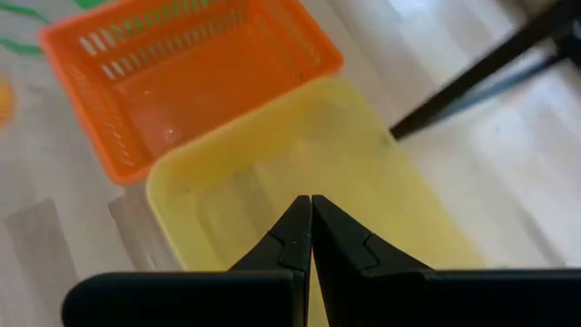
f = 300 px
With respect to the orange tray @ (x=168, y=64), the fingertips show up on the right side of the frame.
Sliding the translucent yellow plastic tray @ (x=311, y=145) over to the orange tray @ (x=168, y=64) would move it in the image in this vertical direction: up.
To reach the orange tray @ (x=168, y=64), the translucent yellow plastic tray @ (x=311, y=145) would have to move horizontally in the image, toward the left.
